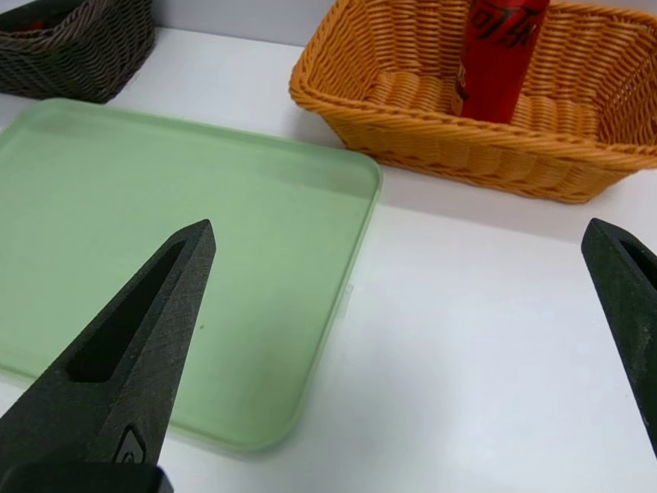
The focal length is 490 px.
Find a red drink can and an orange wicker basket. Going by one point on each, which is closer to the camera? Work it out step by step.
Red drink can: pixel (482, 82), depth ≈ 39.0 cm
Orange wicker basket: pixel (598, 128), depth ≈ 44.7 cm
Depths: 39.0 < 44.7
Answer: red drink can
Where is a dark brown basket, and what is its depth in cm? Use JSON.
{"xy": [77, 60], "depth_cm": 45.0}
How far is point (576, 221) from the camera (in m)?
0.399
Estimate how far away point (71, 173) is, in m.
0.449
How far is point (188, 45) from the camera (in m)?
0.571
